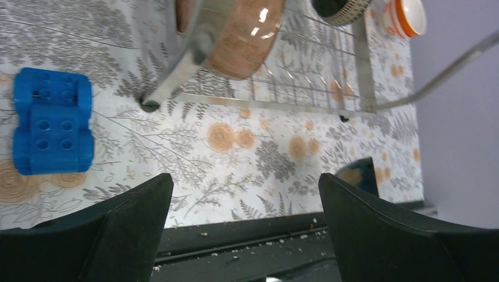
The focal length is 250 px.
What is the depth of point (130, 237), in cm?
9.6
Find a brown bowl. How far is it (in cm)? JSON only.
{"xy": [248, 35], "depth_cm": 21.2}
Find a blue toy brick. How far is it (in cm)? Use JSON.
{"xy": [52, 150], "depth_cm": 20.9}
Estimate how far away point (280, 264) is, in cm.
37.9
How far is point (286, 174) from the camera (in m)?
0.408
